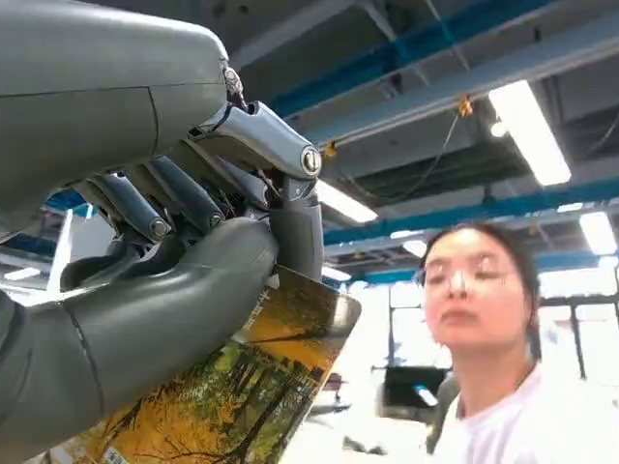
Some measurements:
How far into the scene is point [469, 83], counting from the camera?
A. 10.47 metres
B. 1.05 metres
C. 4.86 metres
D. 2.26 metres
D.
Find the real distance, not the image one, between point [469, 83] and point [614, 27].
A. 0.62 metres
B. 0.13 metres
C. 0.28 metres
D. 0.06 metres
A.
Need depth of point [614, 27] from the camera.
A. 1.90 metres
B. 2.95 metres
A.
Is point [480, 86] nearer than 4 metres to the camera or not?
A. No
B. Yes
B.
